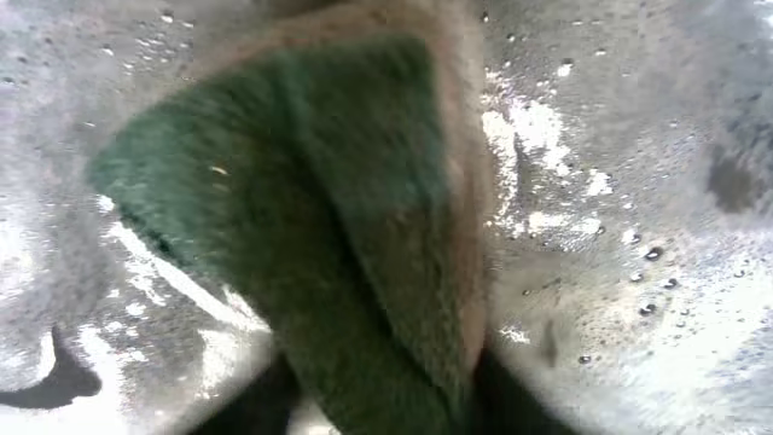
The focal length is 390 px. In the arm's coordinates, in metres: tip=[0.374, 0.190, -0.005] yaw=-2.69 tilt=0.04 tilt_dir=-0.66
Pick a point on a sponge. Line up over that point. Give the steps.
Sponge: at (294, 177)
Spot straight below the gripper: (384, 356)
Offset right in the picture ≈ -0.017 m
Offset up in the picture ≈ 0.048 m
Picture right, in the arm's axes = (cos(yaw), sin(yaw)) = (cos(-2.69), sin(-2.69)) = (-0.900, -0.436)
Picture up, in the arm's axes = (-sin(yaw), cos(yaw)) = (0.436, -0.900)
Move = offset right * picture right + offset up * picture up = -0.017 * (-0.900, -0.436) + 0.048 * (0.436, -0.900) = (0.036, -0.036) m
Goal = tip + move = (0.374, 0.190) + (0.036, -0.036) = (0.410, 0.154) m
Length of the move = sqrt(0.036^2 + (-0.036)^2) = 0.051 m
Lined up before moving (within 0.02 m)? 0.051 >= 0.02, so no
